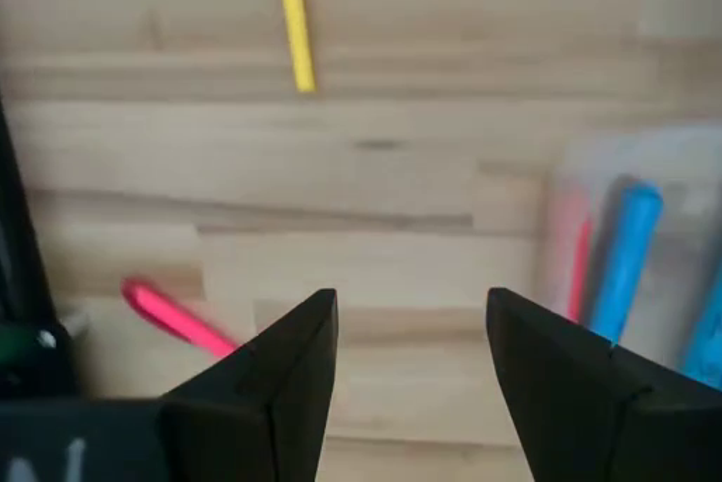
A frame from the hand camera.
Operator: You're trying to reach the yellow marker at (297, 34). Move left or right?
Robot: left
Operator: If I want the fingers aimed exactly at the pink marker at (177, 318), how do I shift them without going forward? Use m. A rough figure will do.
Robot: 0.13 m to the left; 0.08 m down
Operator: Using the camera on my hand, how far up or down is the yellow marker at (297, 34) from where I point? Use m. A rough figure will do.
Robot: 0.07 m up
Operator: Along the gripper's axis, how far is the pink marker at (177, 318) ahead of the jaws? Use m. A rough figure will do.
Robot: 0.14 m
